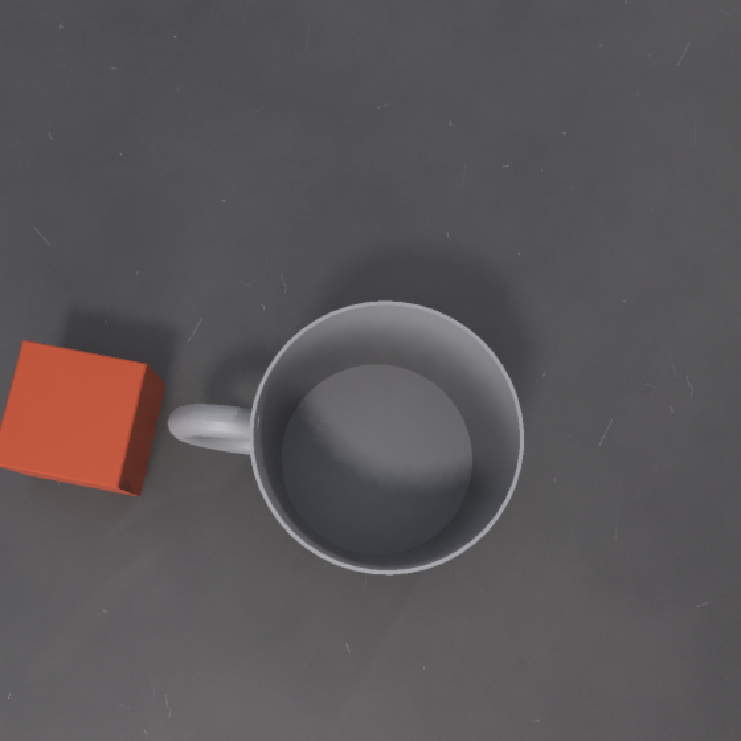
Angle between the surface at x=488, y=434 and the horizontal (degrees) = 84
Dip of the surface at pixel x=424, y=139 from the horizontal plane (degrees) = 0
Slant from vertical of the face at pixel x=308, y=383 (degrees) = 9
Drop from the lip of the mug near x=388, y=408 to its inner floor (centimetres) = 6.7
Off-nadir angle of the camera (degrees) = 11
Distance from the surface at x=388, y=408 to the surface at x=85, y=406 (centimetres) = 10.6
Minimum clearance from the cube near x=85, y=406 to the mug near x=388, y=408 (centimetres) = 1.2
